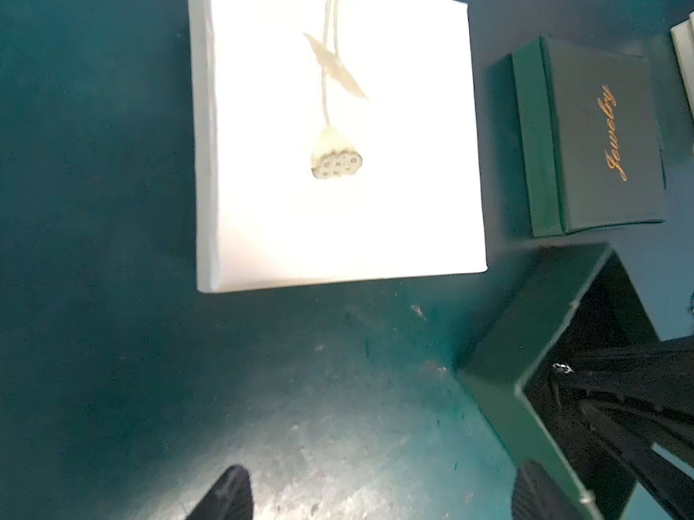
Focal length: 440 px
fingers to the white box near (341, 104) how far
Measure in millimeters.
84mm
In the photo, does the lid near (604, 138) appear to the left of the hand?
no
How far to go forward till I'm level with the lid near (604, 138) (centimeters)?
13.1cm
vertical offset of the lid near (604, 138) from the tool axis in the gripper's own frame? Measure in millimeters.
up 25mm
